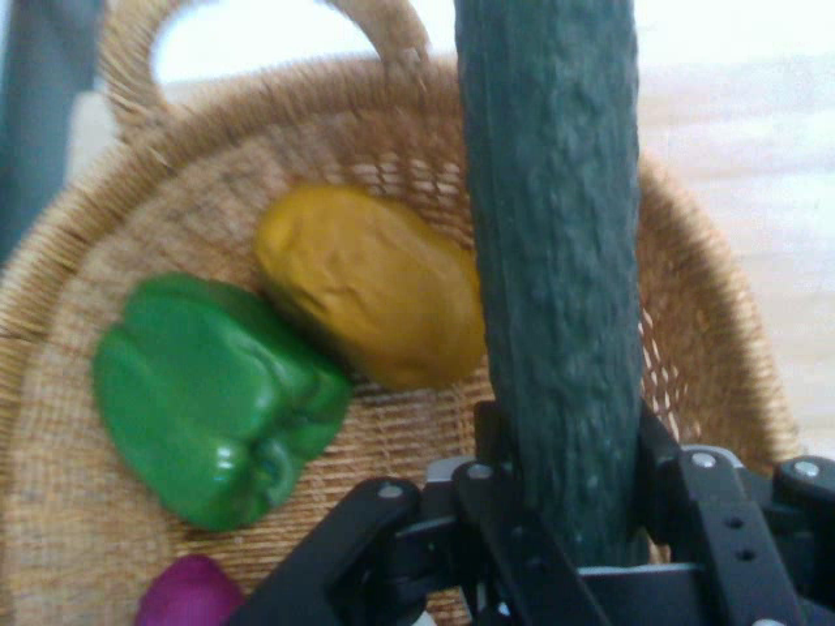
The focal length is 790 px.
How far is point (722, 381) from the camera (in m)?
0.233
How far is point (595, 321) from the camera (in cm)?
14.0
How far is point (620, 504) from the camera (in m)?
0.151
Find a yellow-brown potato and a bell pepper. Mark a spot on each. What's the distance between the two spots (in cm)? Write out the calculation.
Yellow-brown potato: pixel (364, 286), depth ≈ 25.6 cm
Bell pepper: pixel (208, 391), depth ≈ 24.9 cm
Gap across the image ≈ 5.9 cm
Depth gap = 25.6 − 24.9 = 0.7 cm
Distance = √(gap across the image² + depth gap²) = √(5.9² + 0.7²) = 5.9 cm
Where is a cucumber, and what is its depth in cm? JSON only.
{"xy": [556, 260], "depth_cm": 13.7}
